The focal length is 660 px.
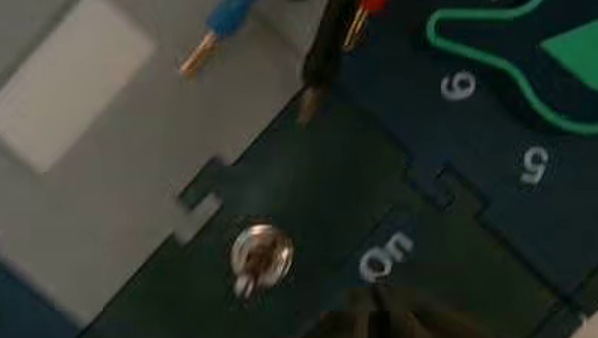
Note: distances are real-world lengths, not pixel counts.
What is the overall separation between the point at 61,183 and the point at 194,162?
0.124 feet

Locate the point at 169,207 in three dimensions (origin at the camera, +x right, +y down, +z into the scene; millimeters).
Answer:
(-36, 11, 188)

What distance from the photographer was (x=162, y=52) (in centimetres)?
18.6

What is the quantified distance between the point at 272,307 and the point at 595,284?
0.315ft

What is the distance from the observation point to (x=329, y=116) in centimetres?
18.7

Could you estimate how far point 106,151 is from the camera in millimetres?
187

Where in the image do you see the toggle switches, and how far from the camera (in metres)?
(262, 258), 0.188 metres

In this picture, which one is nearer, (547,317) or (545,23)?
(545,23)

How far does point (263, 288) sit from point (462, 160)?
0.068 meters

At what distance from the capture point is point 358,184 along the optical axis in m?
0.188

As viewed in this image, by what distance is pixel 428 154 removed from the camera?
0.188 metres

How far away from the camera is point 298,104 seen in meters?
0.187

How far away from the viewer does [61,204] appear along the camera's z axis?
18.7 centimetres

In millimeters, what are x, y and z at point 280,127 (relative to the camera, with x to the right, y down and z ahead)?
(-5, -12, 187)

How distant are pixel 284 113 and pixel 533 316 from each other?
9.5 centimetres

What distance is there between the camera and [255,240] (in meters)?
0.187

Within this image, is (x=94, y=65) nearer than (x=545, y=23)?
No
